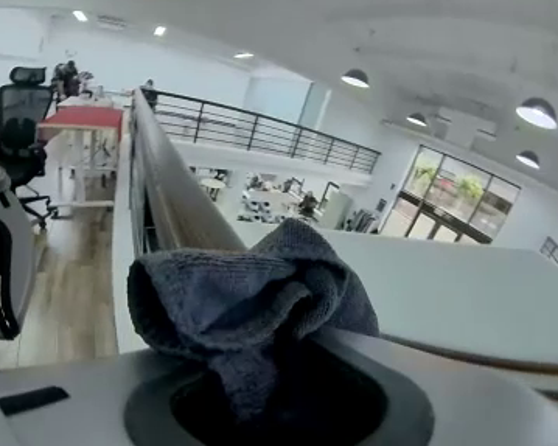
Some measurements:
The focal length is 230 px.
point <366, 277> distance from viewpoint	1.8 m
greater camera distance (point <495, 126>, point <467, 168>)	Point <467, 168>
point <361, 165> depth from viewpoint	8.1 m
